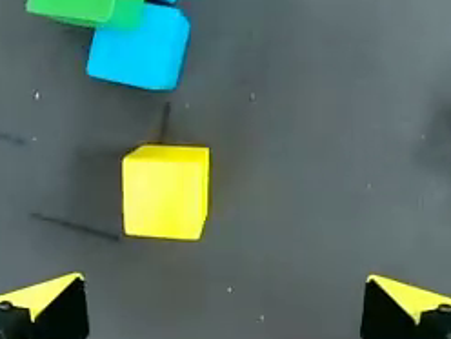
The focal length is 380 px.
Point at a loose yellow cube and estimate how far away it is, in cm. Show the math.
Pixel: (166, 194)
Edge pixels: (122, 193), (208, 193)
Apparent span = 208 − 122 = 86 px
Physical span ≈ 3.1 cm
Depth = focal length × physical span / apparent span = 380 × 3.1 / 86 = 13.7 cm
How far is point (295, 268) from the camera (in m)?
0.174
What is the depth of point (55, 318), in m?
0.082
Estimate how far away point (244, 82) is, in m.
0.162
